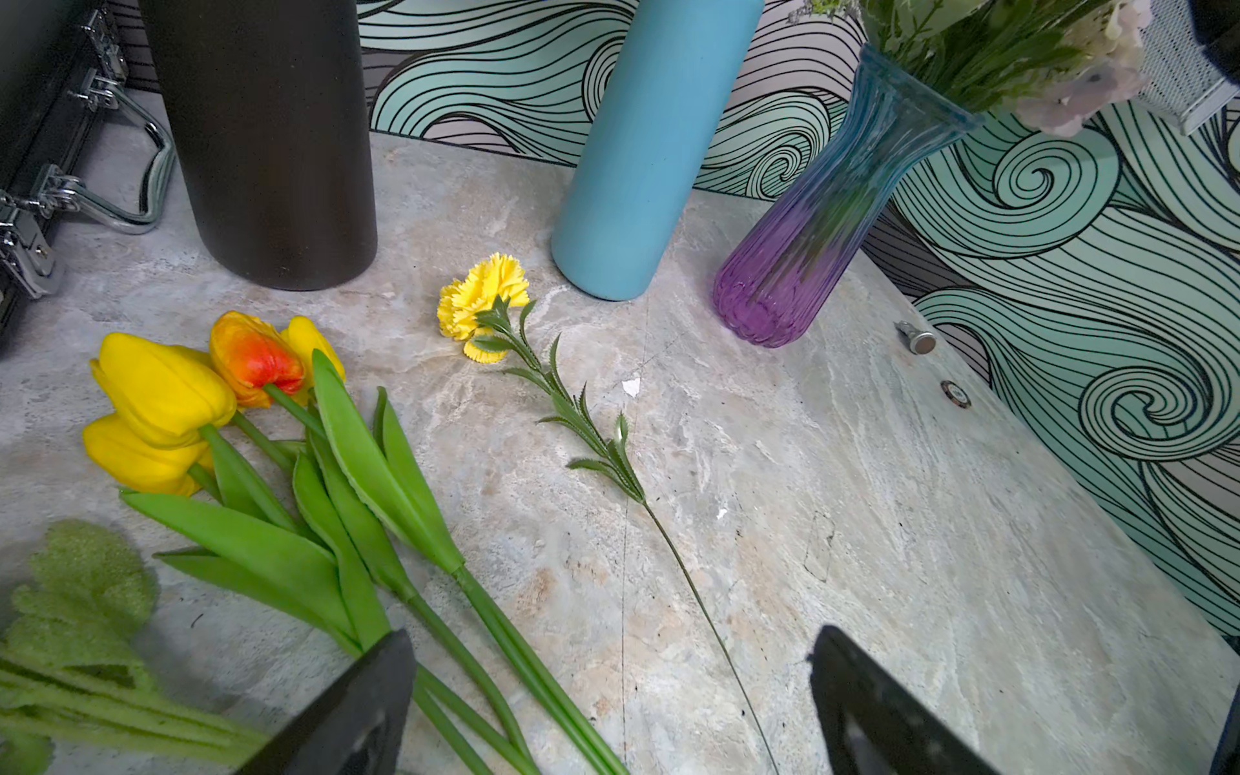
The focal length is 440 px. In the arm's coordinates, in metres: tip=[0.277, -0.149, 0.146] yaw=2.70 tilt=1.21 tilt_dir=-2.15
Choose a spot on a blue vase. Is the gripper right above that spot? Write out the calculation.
Blue vase: pixel (644, 147)
Where the gripper would land: (506, 722)
Error right in the image ≈ 0.029 m
Error up in the image ≈ 0.300 m
Image right, in the arm's axes = (cos(yaw), sin(yaw)) = (cos(2.70), sin(2.70)) = (-0.904, 0.427)
Image up, in the arm's axes = (-sin(yaw), cos(yaw)) = (-0.427, -0.904)
Move = error right × image right + error up × image up = 0.029 × (-0.904, 0.427) + 0.300 × (-0.427, -0.904) = (-0.154, -0.259) m
Goal = tip + move = (0.277, -0.149) + (-0.154, -0.259) = (0.123, -0.408) m
Length of the move = √((-0.154)² + (-0.259)²) = 0.301 m
Lined up (within 0.02 m)? 0.301 ≥ 0.02, so no
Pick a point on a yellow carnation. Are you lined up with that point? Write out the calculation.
Yellow carnation: pixel (483, 296)
Where the gripper would land: (506, 722)
Error right in the image ≈ -0.056 m
Error up in the image ≈ 0.216 m
Image right, in the arm's axes = (cos(yaw), sin(yaw)) = (cos(2.70), sin(2.70)) = (-0.904, 0.427)
Image up, in the arm's axes = (-sin(yaw), cos(yaw)) = (-0.427, -0.904)
Move = error right × image right + error up × image up = -0.056 × (-0.904, 0.427) + 0.216 × (-0.427, -0.904) = (-0.042, -0.219) m
Goal = tip + move = (0.277, -0.149) + (-0.042, -0.219) = (0.235, -0.368) m
Length of the move = √((-0.042)² + (-0.219)²) = 0.223 m
Lined up (within 0.02 m)? 0.223 ≥ 0.02, so no
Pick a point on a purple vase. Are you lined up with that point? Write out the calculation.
Purple vase: pixel (790, 267)
Where the gripper would land: (506, 722)
Error right in the image ≈ 0.195 m
Error up in the image ≈ 0.317 m
Image right, in the arm's axes = (cos(yaw), sin(yaw)) = (cos(2.70), sin(2.70)) = (-0.904, 0.427)
Image up, in the arm's axes = (-sin(yaw), cos(yaw)) = (-0.427, -0.904)
Move = error right × image right + error up × image up = 0.195 × (-0.904, 0.427) + 0.317 × (-0.427, -0.904) = (-0.312, -0.203) m
Goal = tip + move = (0.277, -0.149) + (-0.312, -0.203) = (-0.035, -0.352) m
Length of the move = √((-0.312)² + (-0.203)²) = 0.372 m
Lined up (within 0.02 m)? 0.372 ≥ 0.02, so no
